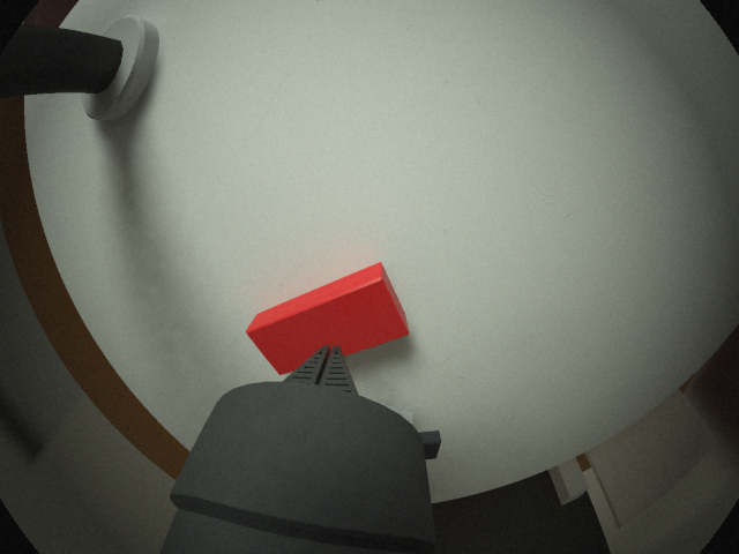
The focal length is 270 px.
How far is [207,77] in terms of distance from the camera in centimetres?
11.8

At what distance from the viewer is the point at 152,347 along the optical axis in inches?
8.46

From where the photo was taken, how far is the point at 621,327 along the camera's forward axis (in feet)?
0.636

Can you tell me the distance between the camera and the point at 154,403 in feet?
0.866

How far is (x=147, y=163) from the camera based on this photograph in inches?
5.48

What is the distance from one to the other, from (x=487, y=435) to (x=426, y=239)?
25.5cm

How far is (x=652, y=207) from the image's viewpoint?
5.51 inches

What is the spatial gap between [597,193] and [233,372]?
1.126 feet

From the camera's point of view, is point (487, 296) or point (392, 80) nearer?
point (392, 80)

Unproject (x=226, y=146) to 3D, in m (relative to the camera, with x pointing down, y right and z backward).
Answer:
(-0.083, -0.090, -0.139)

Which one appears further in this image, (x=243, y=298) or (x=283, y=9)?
(x=243, y=298)

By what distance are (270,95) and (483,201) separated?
145 millimetres

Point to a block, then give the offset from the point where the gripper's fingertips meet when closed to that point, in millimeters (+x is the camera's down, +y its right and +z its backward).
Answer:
(330,320), offset (-17, -3, -18)

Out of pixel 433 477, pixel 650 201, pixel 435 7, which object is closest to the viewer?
pixel 435 7

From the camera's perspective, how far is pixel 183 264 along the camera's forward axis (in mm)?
174

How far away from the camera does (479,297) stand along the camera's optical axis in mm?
180

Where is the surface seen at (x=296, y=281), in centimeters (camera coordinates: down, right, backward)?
(0.3, -5.0, -17.7)

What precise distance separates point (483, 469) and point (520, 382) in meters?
0.204
